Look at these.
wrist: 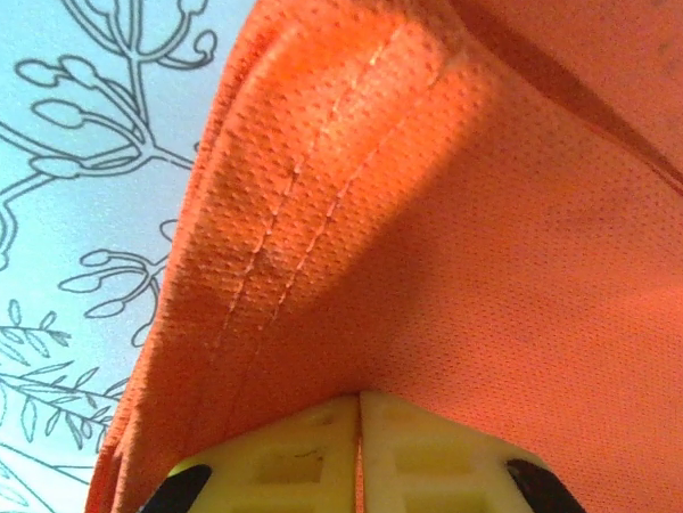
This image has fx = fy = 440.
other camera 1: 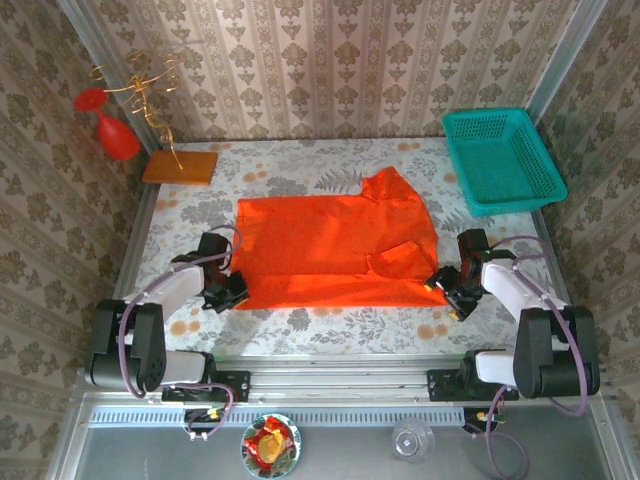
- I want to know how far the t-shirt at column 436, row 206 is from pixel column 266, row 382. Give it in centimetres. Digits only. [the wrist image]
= 4.1
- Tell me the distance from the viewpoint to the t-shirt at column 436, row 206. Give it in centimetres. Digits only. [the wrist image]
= 7.3
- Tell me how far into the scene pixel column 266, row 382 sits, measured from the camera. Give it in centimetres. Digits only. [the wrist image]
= 7.6
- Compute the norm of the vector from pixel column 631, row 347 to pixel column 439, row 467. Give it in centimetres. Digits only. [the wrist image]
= 6.3
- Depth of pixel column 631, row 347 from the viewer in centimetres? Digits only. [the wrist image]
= 10.3
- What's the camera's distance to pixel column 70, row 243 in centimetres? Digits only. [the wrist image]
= 6.5
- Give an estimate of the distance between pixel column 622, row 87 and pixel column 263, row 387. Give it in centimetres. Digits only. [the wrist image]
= 8.1
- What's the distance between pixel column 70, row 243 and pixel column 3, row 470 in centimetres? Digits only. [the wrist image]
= 4.6
